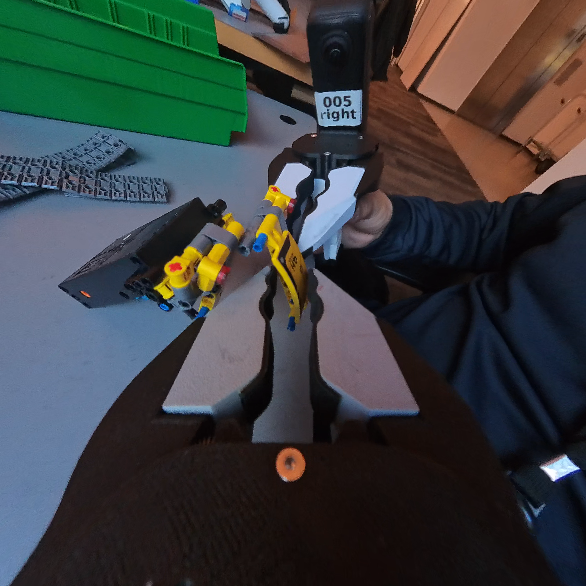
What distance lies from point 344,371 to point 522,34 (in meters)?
6.433

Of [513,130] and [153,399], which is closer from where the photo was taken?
[153,399]

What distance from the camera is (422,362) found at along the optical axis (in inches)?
3.03

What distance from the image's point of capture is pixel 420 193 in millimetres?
2220

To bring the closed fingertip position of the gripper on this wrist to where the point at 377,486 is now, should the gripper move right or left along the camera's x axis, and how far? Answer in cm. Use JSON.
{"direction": "right", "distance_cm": 1.6}

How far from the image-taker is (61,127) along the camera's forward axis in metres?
0.277

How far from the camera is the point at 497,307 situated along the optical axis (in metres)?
0.211

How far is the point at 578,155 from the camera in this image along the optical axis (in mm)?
2127

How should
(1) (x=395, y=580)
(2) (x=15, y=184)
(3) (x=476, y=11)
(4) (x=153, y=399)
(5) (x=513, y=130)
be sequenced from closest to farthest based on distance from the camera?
(1) (x=395, y=580), (4) (x=153, y=399), (2) (x=15, y=184), (3) (x=476, y=11), (5) (x=513, y=130)

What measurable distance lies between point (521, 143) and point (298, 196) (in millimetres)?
6606

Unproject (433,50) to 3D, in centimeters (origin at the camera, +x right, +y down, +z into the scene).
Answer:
(236.6, -407.9, 413.0)

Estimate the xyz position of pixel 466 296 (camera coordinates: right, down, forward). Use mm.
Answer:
(174, 4, 246)

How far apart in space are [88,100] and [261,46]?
365mm

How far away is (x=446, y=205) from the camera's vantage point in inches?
12.49

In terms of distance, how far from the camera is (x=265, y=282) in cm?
11.6

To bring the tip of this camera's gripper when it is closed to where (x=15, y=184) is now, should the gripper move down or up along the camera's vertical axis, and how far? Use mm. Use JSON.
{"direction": "up", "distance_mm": 76}

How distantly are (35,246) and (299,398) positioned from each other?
240 mm

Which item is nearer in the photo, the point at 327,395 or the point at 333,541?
the point at 333,541

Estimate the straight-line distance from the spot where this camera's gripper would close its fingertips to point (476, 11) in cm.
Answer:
609.4

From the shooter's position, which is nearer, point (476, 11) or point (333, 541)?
point (333, 541)

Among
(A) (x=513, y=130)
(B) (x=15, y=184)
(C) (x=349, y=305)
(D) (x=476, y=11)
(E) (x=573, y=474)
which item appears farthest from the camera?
(A) (x=513, y=130)

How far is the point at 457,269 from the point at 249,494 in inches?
15.22

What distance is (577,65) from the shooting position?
3703 millimetres

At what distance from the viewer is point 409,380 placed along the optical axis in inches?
2.80

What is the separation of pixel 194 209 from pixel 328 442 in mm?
185

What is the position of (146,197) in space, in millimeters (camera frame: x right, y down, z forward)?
(-149, -98, 251)

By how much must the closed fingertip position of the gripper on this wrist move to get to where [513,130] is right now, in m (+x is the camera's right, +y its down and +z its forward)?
(3.971, -2.912, 4.275)
